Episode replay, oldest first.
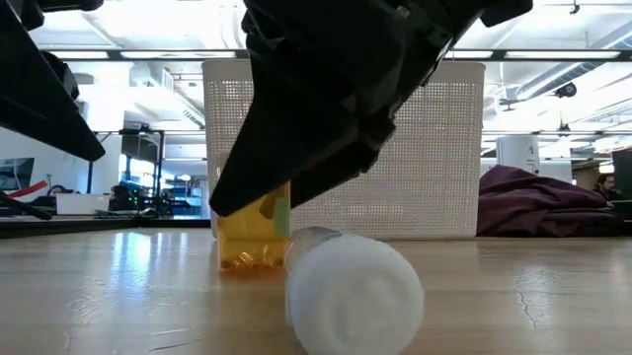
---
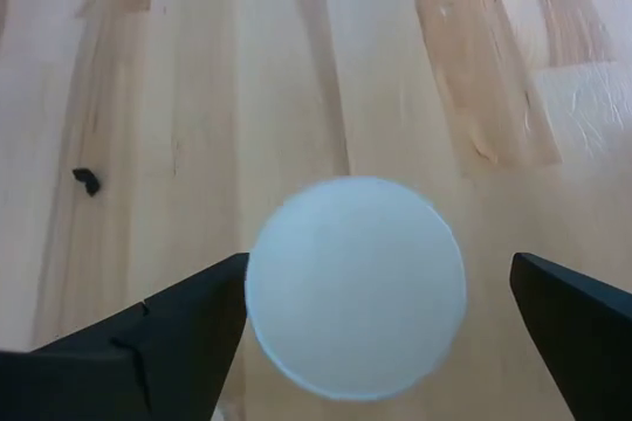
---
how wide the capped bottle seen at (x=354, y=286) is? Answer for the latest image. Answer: 4.7 centimetres
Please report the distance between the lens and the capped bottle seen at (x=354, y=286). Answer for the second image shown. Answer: 8.0 centimetres
